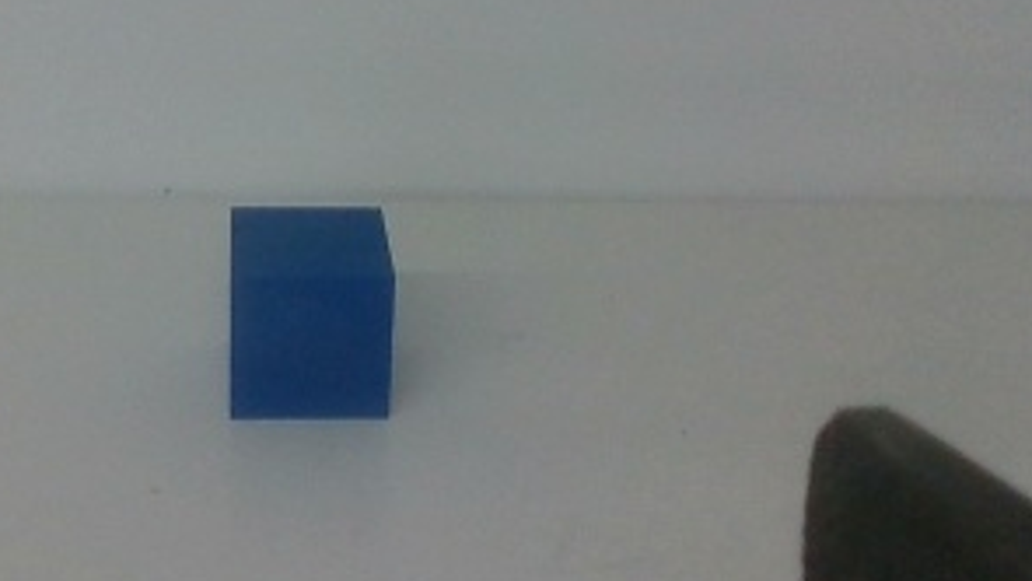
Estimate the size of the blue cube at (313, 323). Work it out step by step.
Physical span ≈ 6.9 cm
Edges: (313, 208), (313, 418)
Apparent span = 418 − 208 = 210 px
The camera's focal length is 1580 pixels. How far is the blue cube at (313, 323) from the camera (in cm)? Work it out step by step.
Distance from the camera = focal length × physical span ÷ apparent span = 1580 × 6.9 ÷ 210 = 51.9 cm
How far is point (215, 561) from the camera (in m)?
0.43
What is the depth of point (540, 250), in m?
0.61
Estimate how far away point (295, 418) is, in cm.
49.8
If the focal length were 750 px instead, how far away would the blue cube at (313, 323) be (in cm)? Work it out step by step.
Distance from the camera = focal length × physical span ÷ apparent span = 750 × 6.9 ÷ 210 = 24.6 cm
